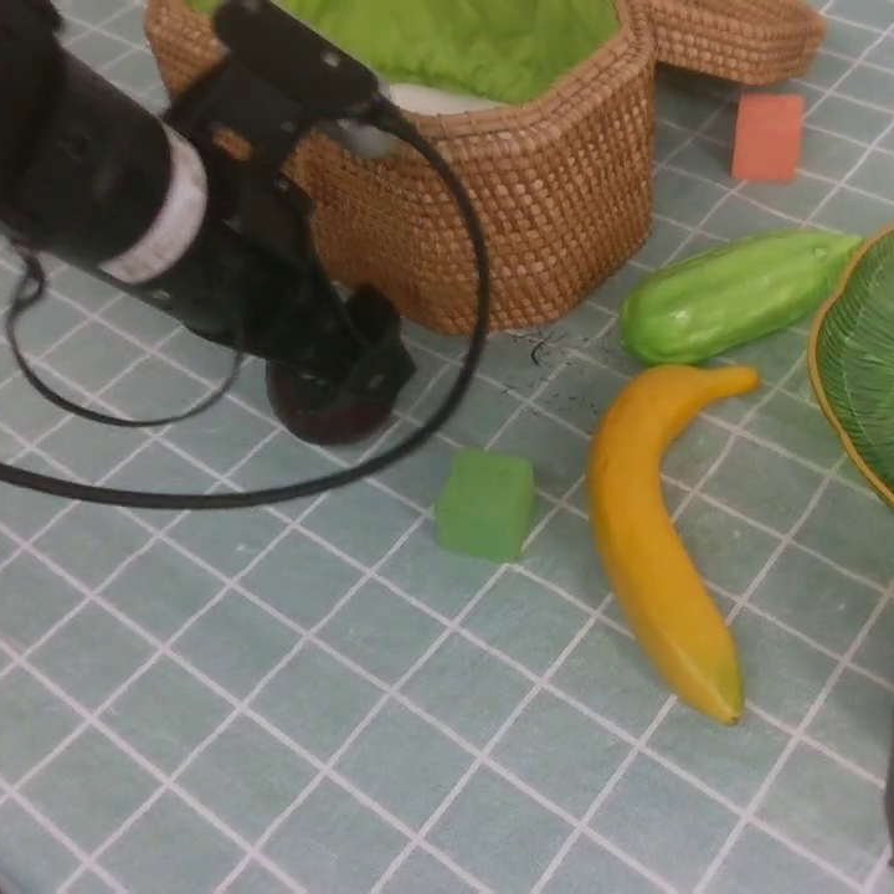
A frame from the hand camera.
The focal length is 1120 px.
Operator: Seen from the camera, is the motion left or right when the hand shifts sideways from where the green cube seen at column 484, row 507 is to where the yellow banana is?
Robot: Right.
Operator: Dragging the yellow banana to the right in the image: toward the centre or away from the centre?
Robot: Away from the centre.
